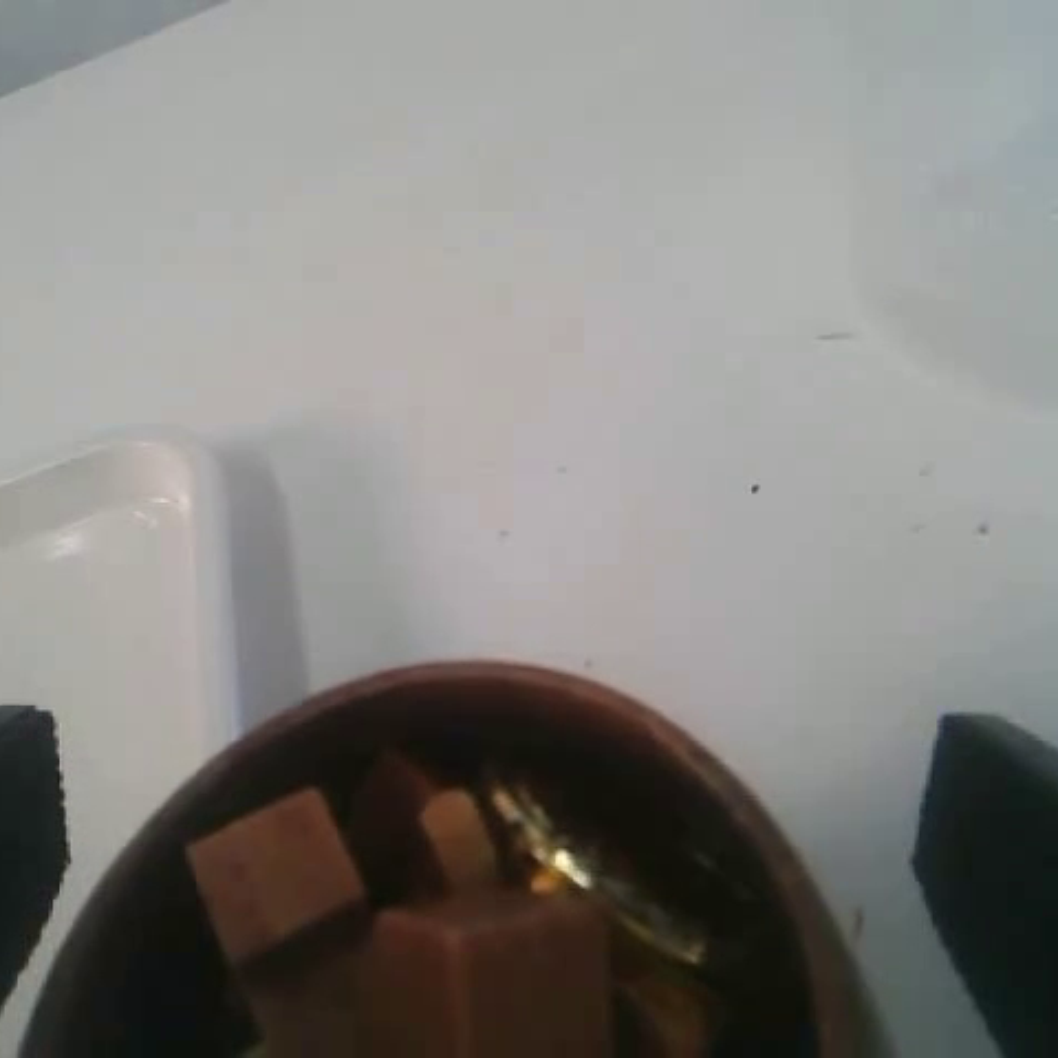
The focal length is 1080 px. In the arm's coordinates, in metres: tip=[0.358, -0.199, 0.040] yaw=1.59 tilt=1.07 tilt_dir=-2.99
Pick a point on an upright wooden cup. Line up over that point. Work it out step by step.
Upright wooden cup: at (479, 715)
Where the gripper would land: (490, 769)
Gap right in the image ~ 0.002 m
Gap up in the image ~ -0.003 m
Image right, in the arm's axes = (cos(yaw), sin(yaw)) = (cos(1.59), sin(1.59)) = (-0.019, 1.000)
Image up, in the arm's axes = (-sin(yaw), cos(yaw)) = (-1.000, -0.019)
Move = gap right * image right + gap up * image up = 0.002 * (-0.019, 1.000) + (-0.003) * (-1.000, -0.019) = (0.003, 0.002) m
Target = tip + move = (0.358, -0.199) + (0.003, 0.002) = (0.361, -0.197) m
Length of the move = sqrt(0.003**2 + 0.002**2) = 0.004 m
Lined up before the move (within 0.02 m)? 0.004 < 0.02, so yes
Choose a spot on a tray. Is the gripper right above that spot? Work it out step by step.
Tray: at (186, 474)
Where the gripper would land: (490, 769)
Gap right in the image ~ -0.083 m
Gap up in the image ~ 0.106 m
Image right, in the arm's axes = (cos(yaw), sin(yaw)) = (cos(1.59), sin(1.59)) = (-0.019, 1.000)
Image up, in the arm's axes = (-sin(yaw), cos(yaw)) = (-1.000, -0.019)
Move = gap right * image right + gap up * image up = -0.083 * (-0.019, 1.000) + 0.106 * (-1.000, -0.019) = (-0.104, -0.085) m
Target = tip + move = (0.358, -0.199) + (-0.104, -0.085) = (0.254, -0.284) m
Length of the move = sqrt((-0.104)**2 + (-0.085)**2) = 0.134 m
Lined up (within 0.02 m)? 0.134 >= 0.02, so no
